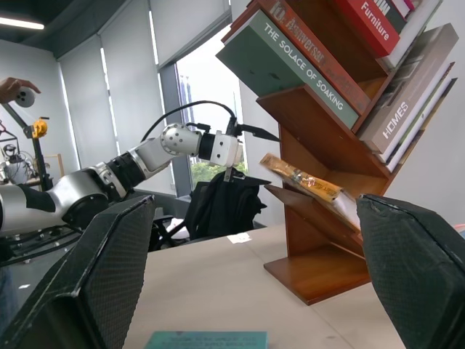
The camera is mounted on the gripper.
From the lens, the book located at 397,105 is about 41.9 cm away.
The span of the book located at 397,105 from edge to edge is 5.7 cm.
